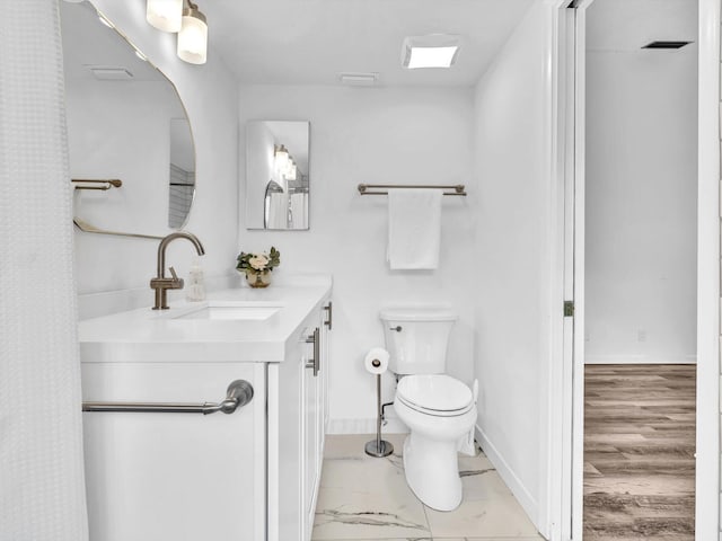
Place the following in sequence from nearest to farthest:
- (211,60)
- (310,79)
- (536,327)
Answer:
(536,327), (211,60), (310,79)

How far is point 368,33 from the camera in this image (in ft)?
6.93

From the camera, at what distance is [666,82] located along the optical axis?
3816mm

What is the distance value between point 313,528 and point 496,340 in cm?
127

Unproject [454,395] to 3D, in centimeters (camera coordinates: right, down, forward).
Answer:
(44, 59, 209)

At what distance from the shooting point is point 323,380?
2.13 m

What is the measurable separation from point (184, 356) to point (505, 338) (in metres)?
1.73

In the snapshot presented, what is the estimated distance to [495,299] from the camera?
2359 millimetres

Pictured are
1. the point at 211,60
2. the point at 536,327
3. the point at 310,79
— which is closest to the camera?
the point at 536,327

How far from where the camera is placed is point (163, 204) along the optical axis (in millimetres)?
1671

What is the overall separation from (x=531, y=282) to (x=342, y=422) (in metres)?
1.53

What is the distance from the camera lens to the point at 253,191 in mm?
2750

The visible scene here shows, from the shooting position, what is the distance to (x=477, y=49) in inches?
89.2

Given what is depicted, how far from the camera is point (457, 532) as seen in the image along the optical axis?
1759 millimetres

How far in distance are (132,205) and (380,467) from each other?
1.74 meters

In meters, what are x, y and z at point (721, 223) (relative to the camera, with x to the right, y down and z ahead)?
(0.71, -0.09, 0.87)

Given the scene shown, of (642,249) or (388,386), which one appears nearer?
(388,386)

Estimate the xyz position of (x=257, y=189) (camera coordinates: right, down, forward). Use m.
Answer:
(-0.64, -0.50, 2.75)

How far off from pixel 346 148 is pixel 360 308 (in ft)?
3.31

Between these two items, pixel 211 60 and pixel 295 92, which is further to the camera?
pixel 295 92

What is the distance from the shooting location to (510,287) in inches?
83.7

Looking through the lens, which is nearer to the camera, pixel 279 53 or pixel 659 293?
pixel 279 53

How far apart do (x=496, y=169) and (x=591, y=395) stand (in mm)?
1926
